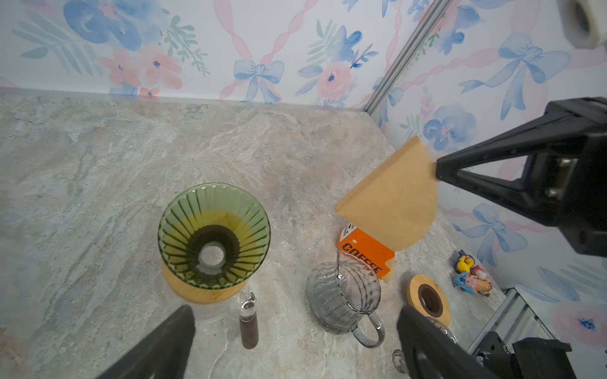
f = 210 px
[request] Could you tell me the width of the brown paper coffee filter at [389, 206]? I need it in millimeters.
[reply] roughly 88 mm
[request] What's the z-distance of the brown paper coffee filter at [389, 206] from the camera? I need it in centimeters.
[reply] roughly 21.2 cm
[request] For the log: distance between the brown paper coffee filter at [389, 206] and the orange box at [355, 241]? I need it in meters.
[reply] roughly 0.226 m
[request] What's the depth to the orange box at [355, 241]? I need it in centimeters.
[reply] roughly 42.3 cm
